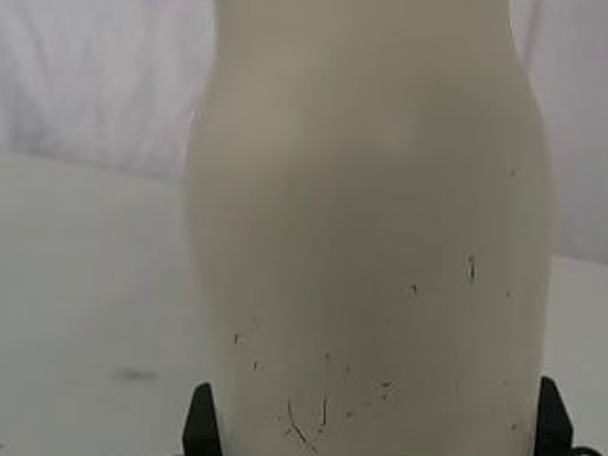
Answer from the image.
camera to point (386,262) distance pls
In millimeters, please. 116
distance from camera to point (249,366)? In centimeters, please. 13.8
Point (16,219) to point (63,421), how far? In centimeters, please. 19.5
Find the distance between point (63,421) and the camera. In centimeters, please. 32.1
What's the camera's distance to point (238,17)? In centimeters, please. 11.5
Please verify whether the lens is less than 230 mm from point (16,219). no
